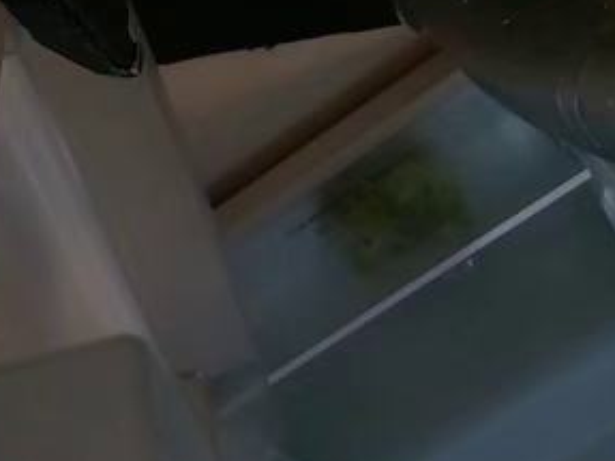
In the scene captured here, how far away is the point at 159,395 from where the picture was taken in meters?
0.252

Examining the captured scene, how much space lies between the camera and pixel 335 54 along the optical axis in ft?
3.001

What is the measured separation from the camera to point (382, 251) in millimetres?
834

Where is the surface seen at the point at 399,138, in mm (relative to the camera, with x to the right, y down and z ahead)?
(98, -99, 892)

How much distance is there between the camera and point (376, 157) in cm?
89.5

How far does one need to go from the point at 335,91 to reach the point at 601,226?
328mm

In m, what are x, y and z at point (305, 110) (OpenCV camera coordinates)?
(-0.002, -0.136, 0.946)

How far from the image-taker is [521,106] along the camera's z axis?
0.465 meters

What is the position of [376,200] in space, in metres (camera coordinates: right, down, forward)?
(0.071, -0.032, 0.877)

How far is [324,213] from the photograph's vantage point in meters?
0.897

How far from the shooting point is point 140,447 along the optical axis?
22.5 cm

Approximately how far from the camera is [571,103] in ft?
1.374

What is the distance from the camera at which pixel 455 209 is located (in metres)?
0.825
